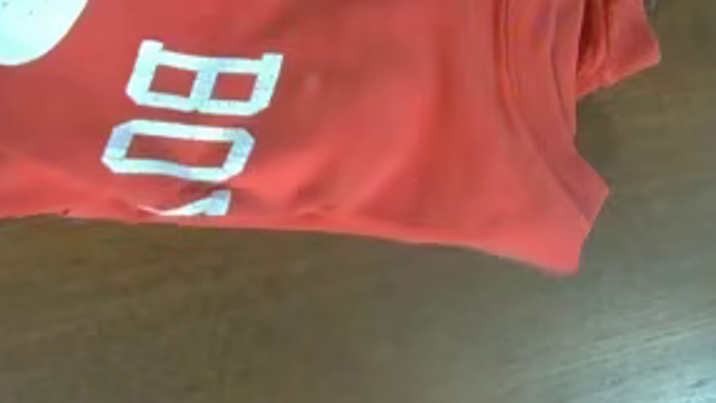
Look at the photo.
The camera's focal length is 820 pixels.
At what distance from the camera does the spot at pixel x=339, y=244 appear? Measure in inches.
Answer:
12.0 in
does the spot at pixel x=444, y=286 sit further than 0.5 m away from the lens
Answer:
no
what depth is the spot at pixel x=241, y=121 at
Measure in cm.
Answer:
24.5 cm
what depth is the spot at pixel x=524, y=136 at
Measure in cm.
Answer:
27.5 cm
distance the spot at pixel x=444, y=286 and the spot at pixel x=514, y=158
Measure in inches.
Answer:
2.6 in
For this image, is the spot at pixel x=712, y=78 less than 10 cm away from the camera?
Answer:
no
